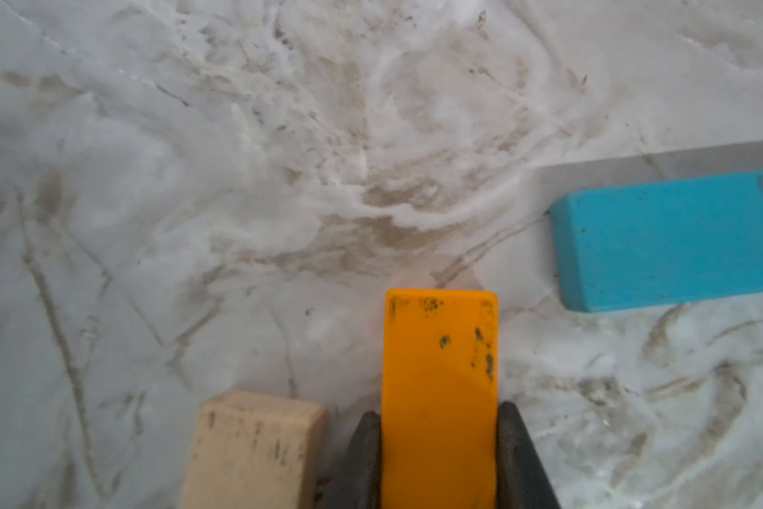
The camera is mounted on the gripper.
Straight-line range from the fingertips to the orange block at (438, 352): 23 mm.
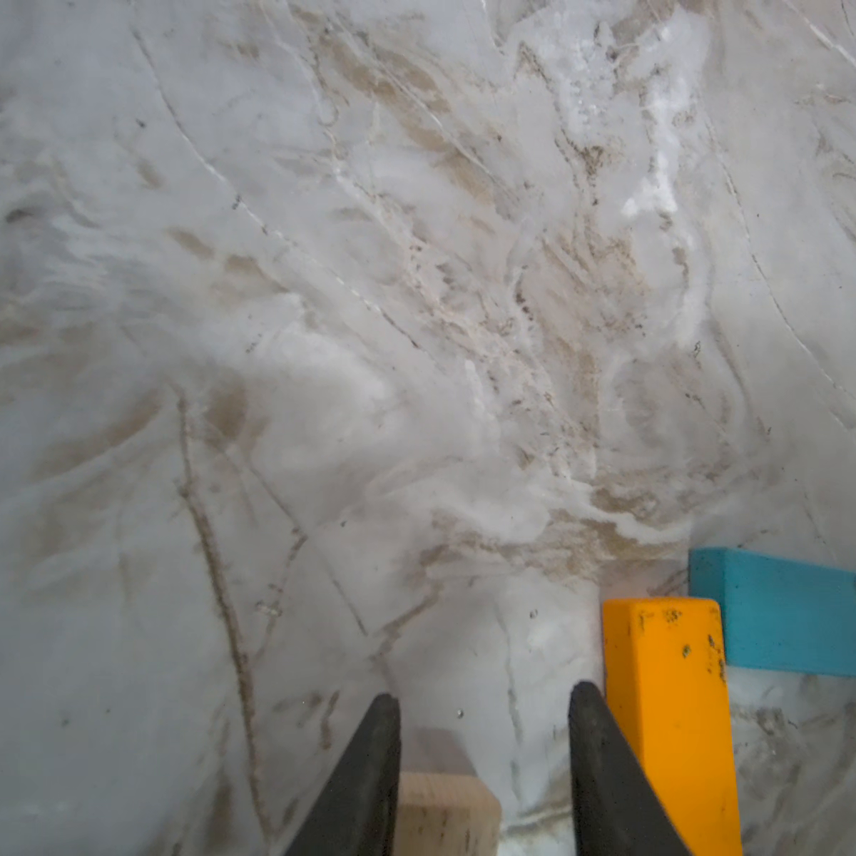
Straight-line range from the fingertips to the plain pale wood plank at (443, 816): 26 mm.
